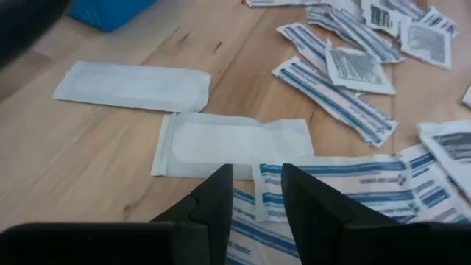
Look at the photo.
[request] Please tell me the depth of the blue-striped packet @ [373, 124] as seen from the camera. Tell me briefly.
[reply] The estimated depth of the blue-striped packet @ [373, 124] from the camera is 6.4 in.
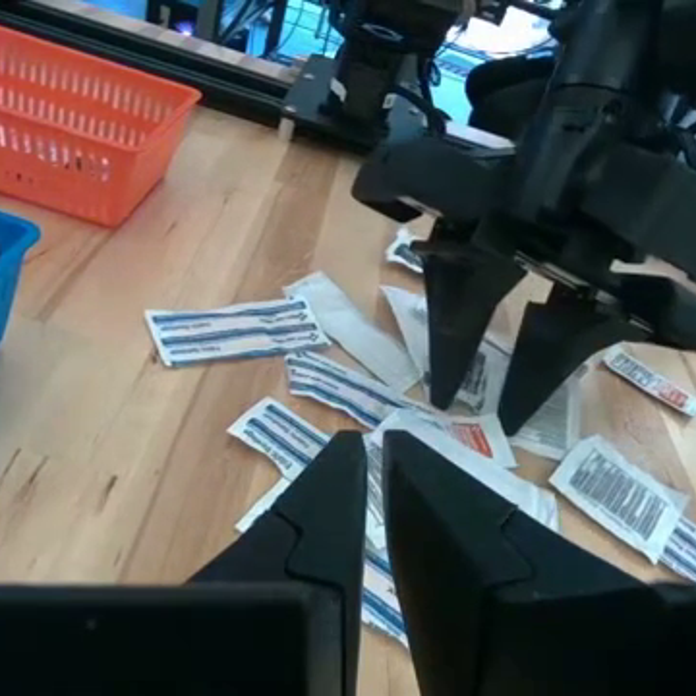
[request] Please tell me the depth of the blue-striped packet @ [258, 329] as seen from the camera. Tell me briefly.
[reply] The estimated depth of the blue-striped packet @ [258, 329] from the camera is 12.9 in.
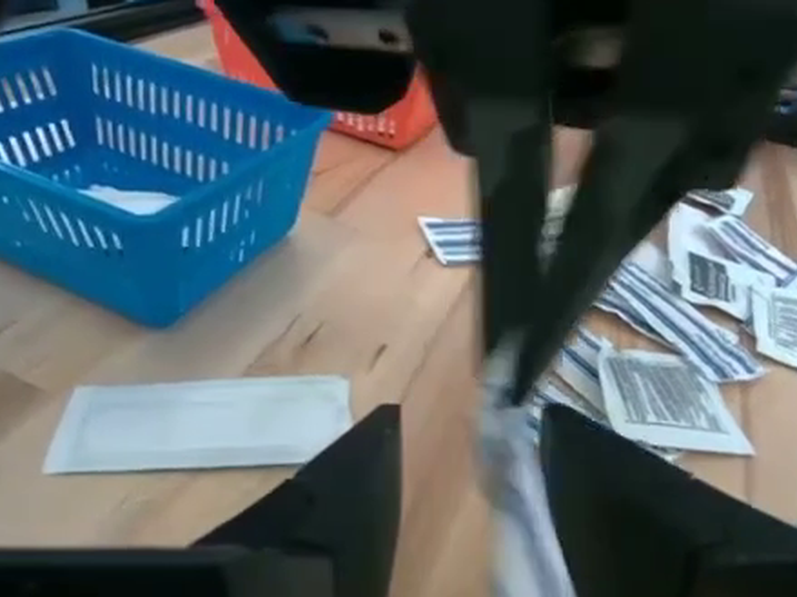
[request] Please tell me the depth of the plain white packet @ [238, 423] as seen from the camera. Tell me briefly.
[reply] The estimated depth of the plain white packet @ [238, 423] from the camera is 7.6 in.
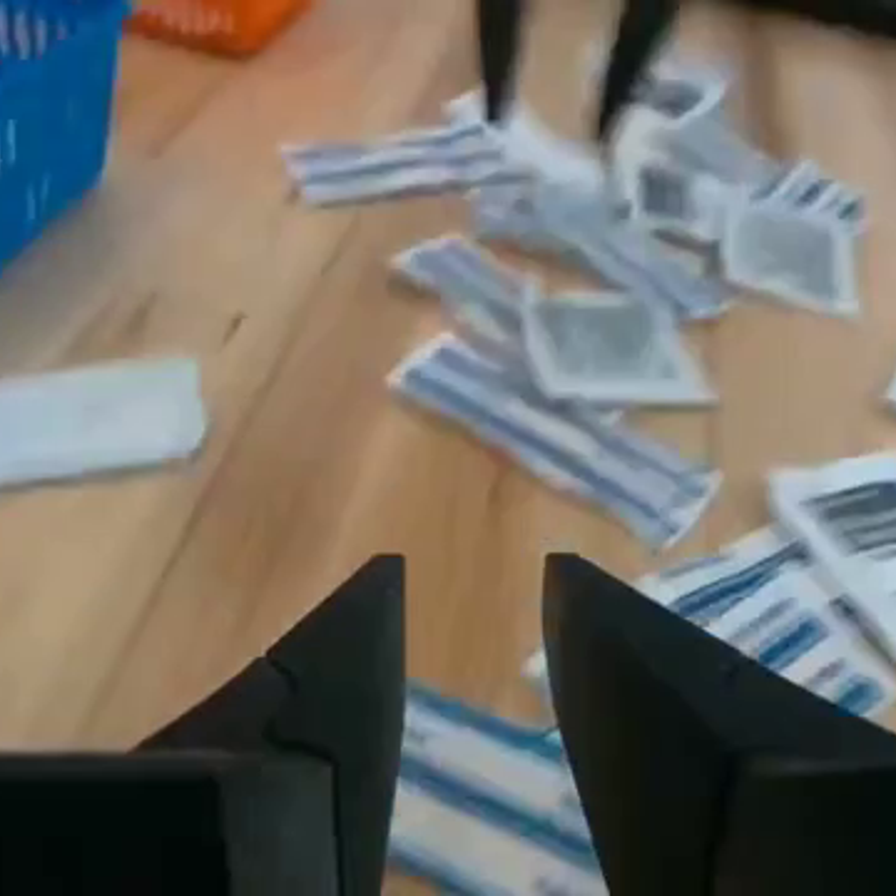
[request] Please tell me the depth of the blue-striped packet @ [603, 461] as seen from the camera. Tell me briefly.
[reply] The estimated depth of the blue-striped packet @ [603, 461] from the camera is 8.5 in.
